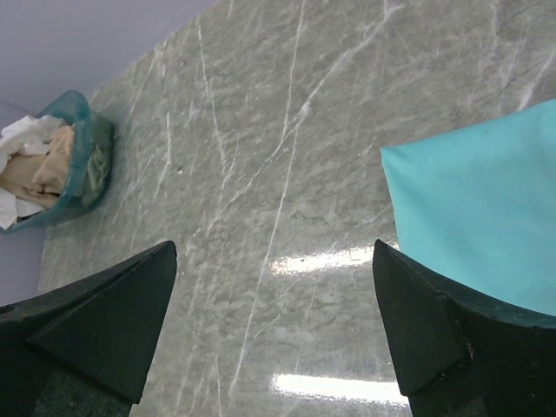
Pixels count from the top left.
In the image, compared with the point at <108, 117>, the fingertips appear lower.
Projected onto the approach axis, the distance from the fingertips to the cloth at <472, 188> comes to 4.0 inches.
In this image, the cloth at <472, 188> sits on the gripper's right.
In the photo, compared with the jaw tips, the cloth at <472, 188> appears higher.
